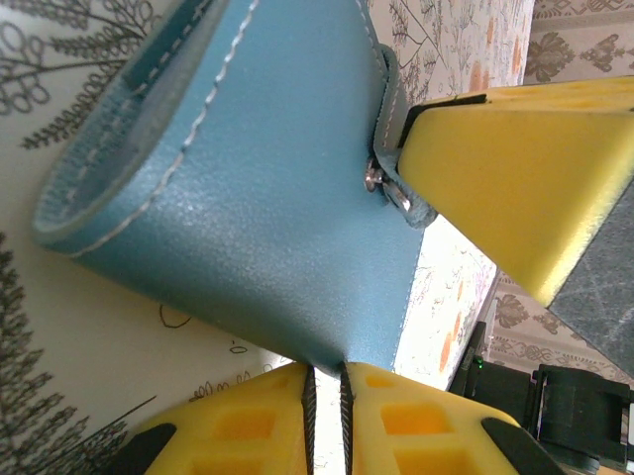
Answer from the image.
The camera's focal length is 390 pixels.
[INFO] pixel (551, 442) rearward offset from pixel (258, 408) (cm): 28.1
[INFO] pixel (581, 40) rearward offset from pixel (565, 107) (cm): 47.1
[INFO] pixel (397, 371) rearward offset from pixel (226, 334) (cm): 12.1
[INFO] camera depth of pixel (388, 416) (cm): 6.7
